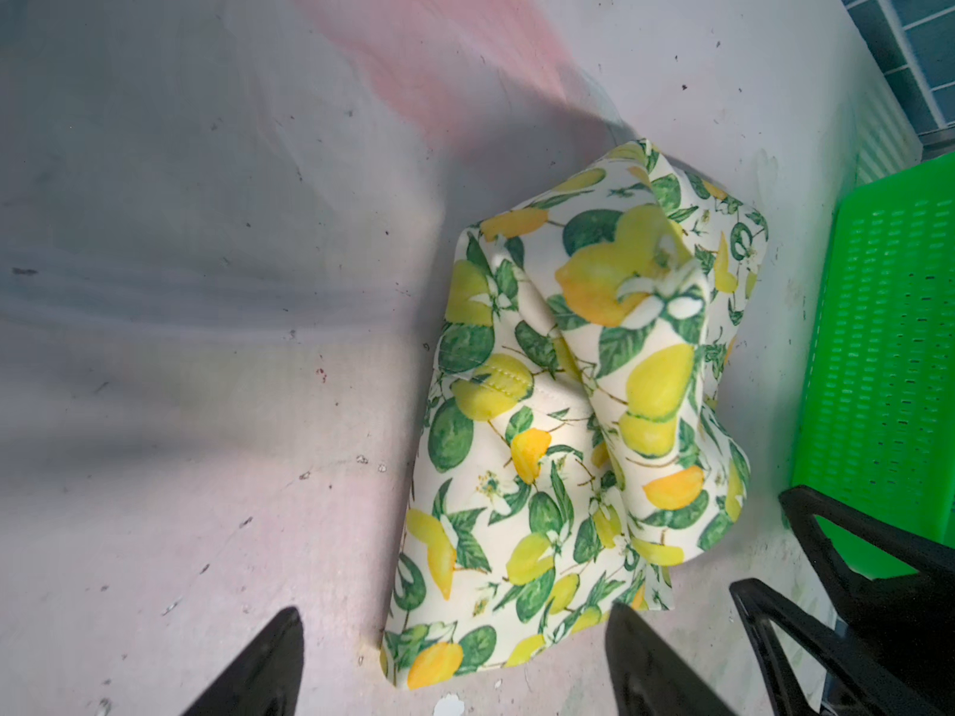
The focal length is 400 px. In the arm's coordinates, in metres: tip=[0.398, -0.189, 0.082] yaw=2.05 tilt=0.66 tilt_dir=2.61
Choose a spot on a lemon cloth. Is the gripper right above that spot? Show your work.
Lemon cloth: at (584, 468)
Where the gripper would land: (347, 504)
Error right in the picture ≈ 0.082 m
Error up in the picture ≈ 0.009 m
Picture right, in the arm's axes = (cos(yaw), sin(yaw)) = (cos(2.05), sin(2.05)) = (-0.461, 0.887)
Picture up, in the arm's axes = (-sin(yaw), cos(yaw)) = (-0.887, -0.461)
Move = error right × picture right + error up × picture up = 0.082 × (-0.461, 0.887) + 0.009 × (-0.887, -0.461) = (-0.046, 0.069) m
New position = tip + move = (0.398, -0.189) + (-0.046, 0.069) = (0.352, -0.120) m
Distance to move = √((-0.046)² + 0.069²) = 0.083 m
Lined up (within 0.02 m)? 0.083 ≥ 0.02, so no
